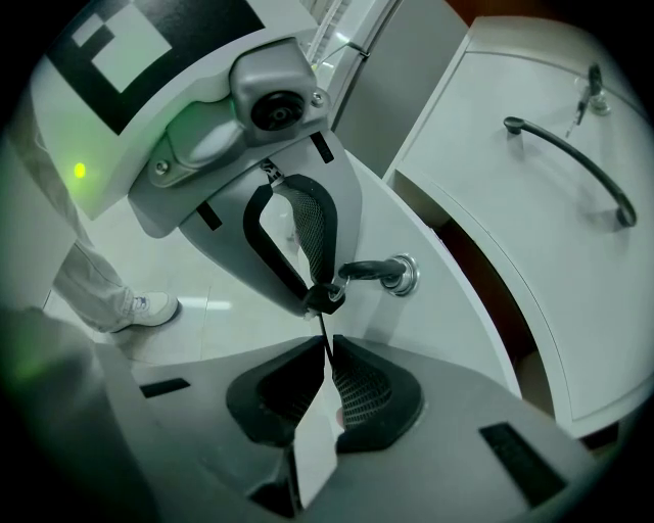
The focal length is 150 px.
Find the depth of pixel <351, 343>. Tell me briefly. Seen from the camera, pixel <351, 343> lies at a depth of 0.079 metres.
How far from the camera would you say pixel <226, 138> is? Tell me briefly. Pixel <226, 138> lies at roughly 0.063 metres from the camera.
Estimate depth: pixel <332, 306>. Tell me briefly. Seen from the camera, pixel <332, 306> lies at a depth of 0.109 metres.
